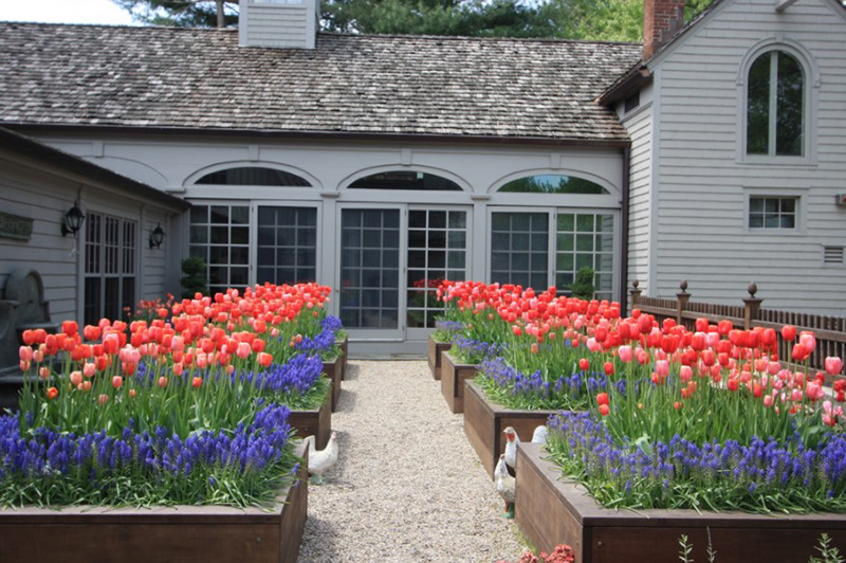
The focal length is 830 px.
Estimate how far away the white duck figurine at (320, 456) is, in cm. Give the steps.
Endpoints: (313, 436), (316, 483)
Actual size: about 33.6 cm
Size in the image = sqrt((316 - 313)^2 + (483 - 436)^2) = 47 px
Depth = focal length * actual size / size in the image = 830 * 33.6 / 47 = 593.4 cm
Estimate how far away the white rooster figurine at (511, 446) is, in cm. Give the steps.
Endpoints: (511, 427), (512, 470)
Actual size: about 28.0 cm
Size in the image = sqrt((512 - 511)^2 + (470 - 427)^2) = 43 px
Depth = focal length * actual size / size in the image = 830 * 28.0 / 43 = 540.5 cm
